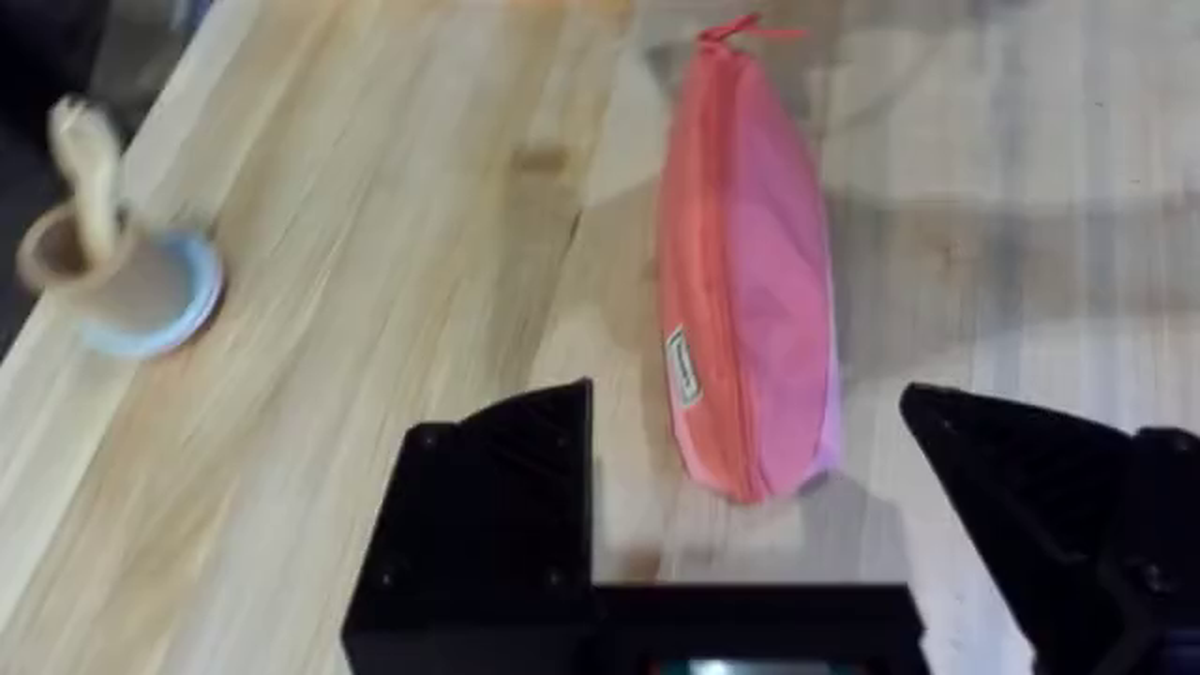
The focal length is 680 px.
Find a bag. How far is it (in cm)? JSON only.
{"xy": [743, 246], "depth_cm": 30.0}
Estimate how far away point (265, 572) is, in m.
0.351
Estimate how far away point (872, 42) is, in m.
0.442
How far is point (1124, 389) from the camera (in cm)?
34.6
